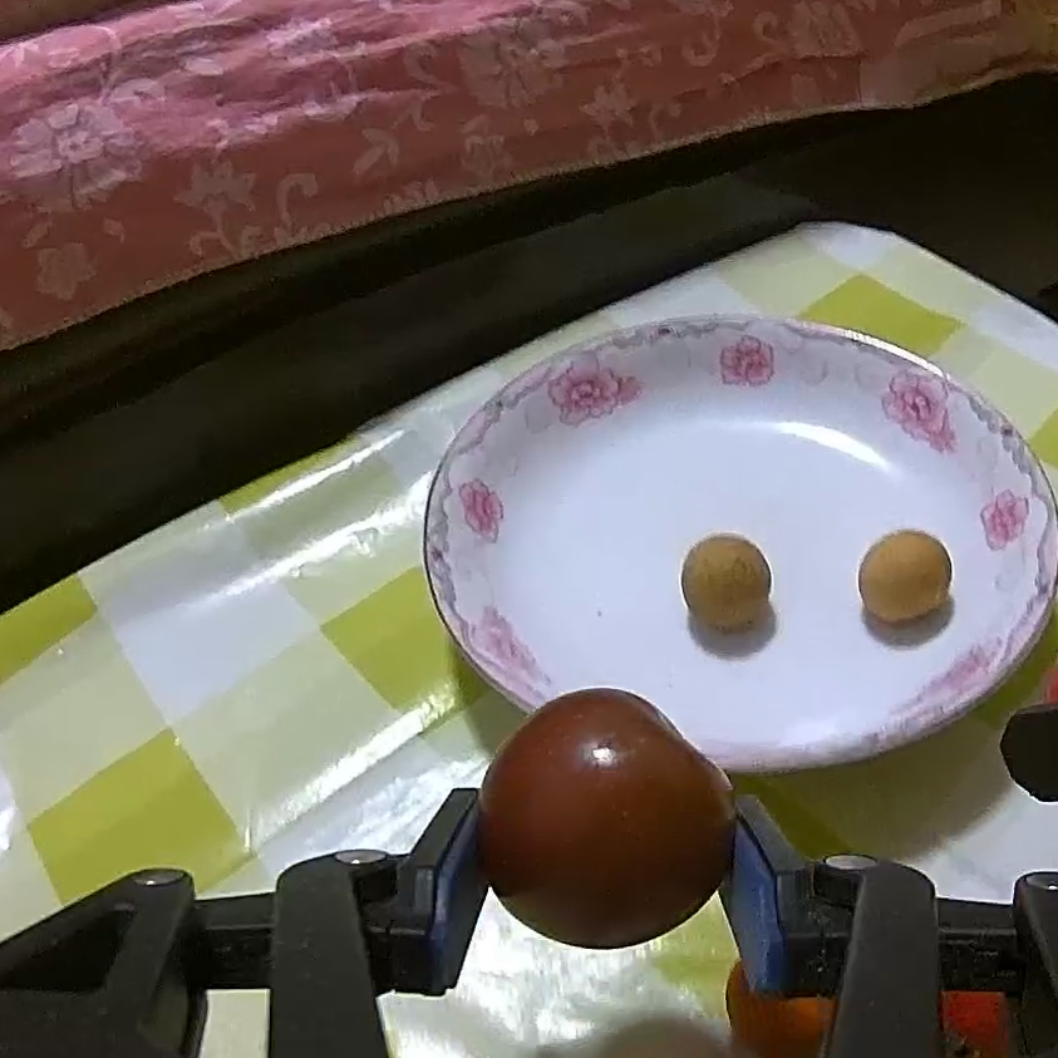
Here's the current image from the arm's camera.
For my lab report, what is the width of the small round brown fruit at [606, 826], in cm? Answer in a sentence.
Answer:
It's about 3.8 centimeters across.
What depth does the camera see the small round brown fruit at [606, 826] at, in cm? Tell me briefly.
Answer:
12.8 centimeters, roughly.
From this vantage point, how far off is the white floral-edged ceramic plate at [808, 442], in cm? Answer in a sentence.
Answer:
It's 30.5 centimeters away.
